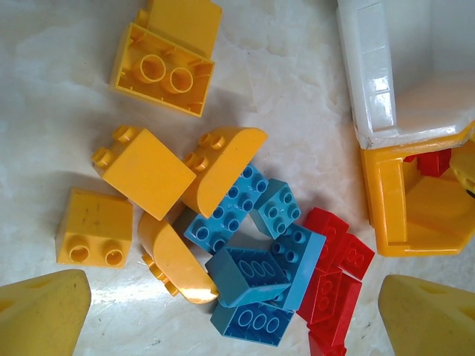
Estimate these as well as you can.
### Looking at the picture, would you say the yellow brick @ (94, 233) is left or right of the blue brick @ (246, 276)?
left

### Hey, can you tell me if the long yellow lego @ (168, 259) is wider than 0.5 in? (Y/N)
Y

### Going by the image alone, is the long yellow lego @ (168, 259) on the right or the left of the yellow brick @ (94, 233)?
right

